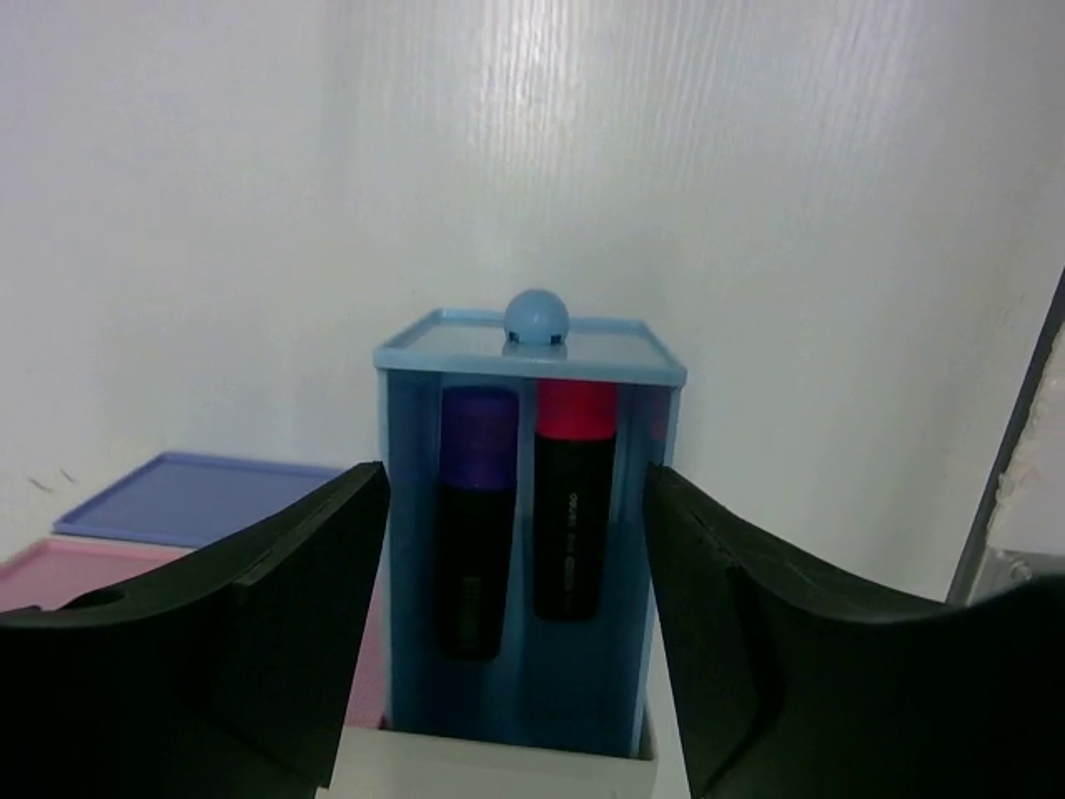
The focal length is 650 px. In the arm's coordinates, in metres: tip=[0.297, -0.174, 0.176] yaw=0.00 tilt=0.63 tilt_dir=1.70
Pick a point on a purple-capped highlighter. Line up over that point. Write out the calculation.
Purple-capped highlighter: at (478, 415)
Where the gripper would land: (534, 410)
Gap right in the picture ≈ -0.018 m
Gap up in the picture ≈ -0.003 m
Picture right, in the arm's axes = (cos(yaw), sin(yaw)) = (cos(0.00), sin(0.00)) = (1.000, 0.000)
Picture up, in the arm's axes = (-sin(yaw), cos(yaw)) = (0.000, 1.000)
Move = gap right × picture right + gap up × picture up = -0.018 × (1.000, 0.000) + (-0.003) × (0.000, 1.000) = (-0.018, -0.003) m
Goal = tip + move = (0.297, -0.174) + (-0.018, -0.003) = (0.279, -0.177) m
Length of the move = √((-0.018)² + (-0.003)²) = 0.018 m
Lined up already (within 0.02 m)? 0.018 < 0.02, so yes
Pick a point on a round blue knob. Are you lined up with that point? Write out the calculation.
Round blue knob: at (538, 317)
Where the gripper would land: (534, 410)
Gap right in the picture ≈ 0.003 m
Gap up in the picture ≈ 0.032 m
Picture right, in the arm's axes = (cos(yaw), sin(yaw)) = (cos(0.00), sin(0.00)) = (1.000, 0.000)
Picture up, in the arm's axes = (-sin(yaw), cos(yaw)) = (0.000, 1.000)
Move = gap right × picture right + gap up × picture up = 0.003 × (1.000, 0.000) + 0.032 × (0.000, 1.000) = (0.003, 0.032) m
Goal = tip + move = (0.297, -0.174) + (0.003, 0.032) = (0.300, -0.142) m
Length of the move = √(0.003² + 0.032²) = 0.032 m
Lined up (within 0.02 m)? 0.032 ≥ 0.02, so no
